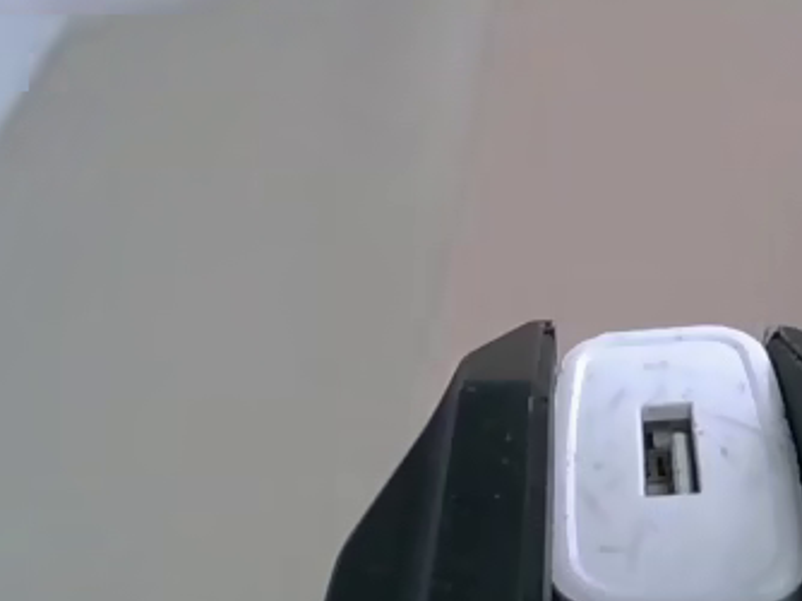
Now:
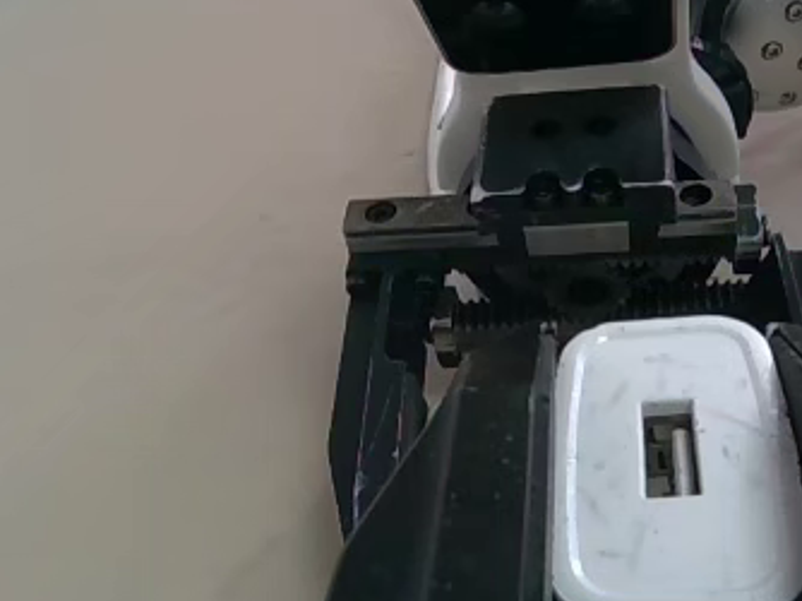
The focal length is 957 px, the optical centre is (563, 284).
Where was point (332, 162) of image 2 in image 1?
out of view
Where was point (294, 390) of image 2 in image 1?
out of view
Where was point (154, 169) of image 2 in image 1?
[755, 266]
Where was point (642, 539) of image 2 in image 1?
moved
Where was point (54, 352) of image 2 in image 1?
hidden
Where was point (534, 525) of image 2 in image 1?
on the gripper
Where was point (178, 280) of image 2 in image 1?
out of view
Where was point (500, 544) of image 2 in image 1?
on the gripper
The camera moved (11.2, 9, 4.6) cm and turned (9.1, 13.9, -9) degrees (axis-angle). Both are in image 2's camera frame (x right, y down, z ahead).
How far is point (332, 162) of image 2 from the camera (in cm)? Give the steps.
In image 1: out of view, so can't triangulate
Depth ≈ 29.8 cm
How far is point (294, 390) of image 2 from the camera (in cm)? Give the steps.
In image 1: out of view, so can't triangulate
Depth ≈ 21.3 cm
